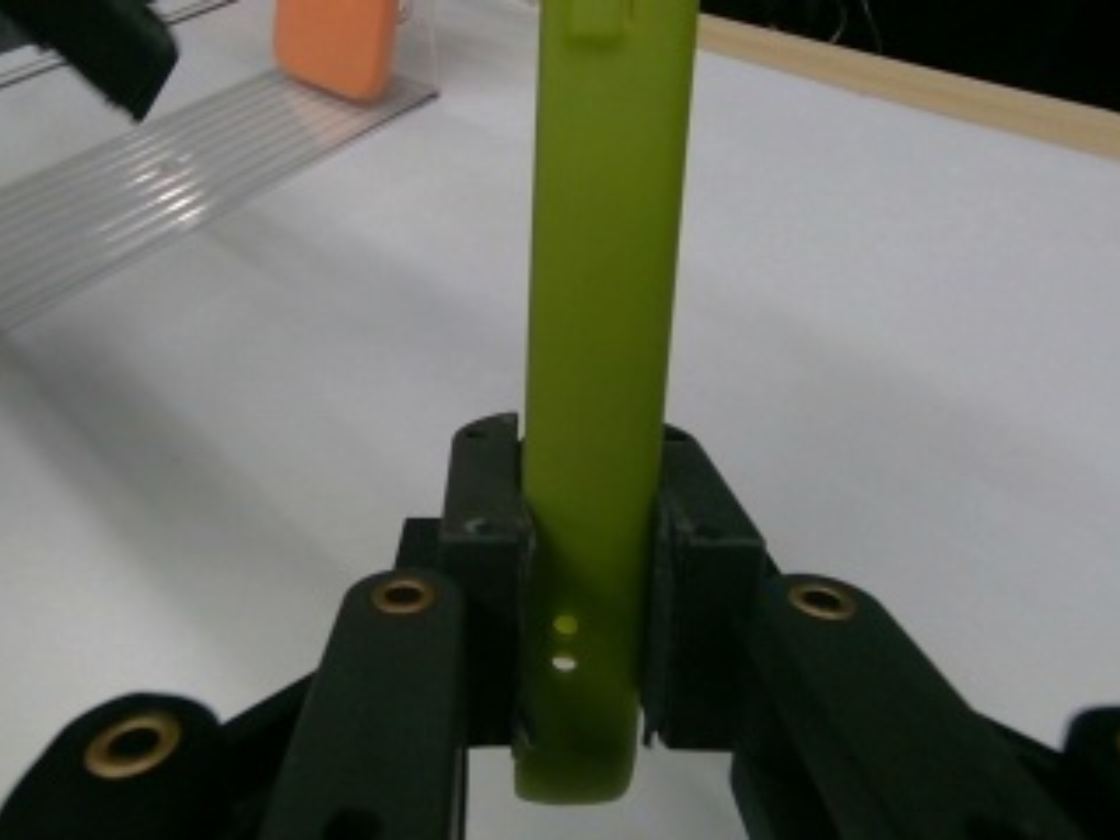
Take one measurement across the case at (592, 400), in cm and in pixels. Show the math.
Actual size ≈ 1.4 cm
Endpoints: (525, 398), (661, 404)
Size in the image = √((661 − 525)² + (404 − 398)²) = 136 px
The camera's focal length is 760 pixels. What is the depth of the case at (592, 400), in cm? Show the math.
Distance = focal length × actual size ÷ size in the image = 760 × 1.4 ÷ 136 = 7.8 cm
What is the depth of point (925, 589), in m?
0.177
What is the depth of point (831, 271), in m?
0.260
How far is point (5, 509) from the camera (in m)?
0.210
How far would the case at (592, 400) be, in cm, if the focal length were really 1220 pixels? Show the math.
Distance = focal length × actual size ÷ size in the image = 1220 × 1.4 ÷ 136 = 12.6 cm
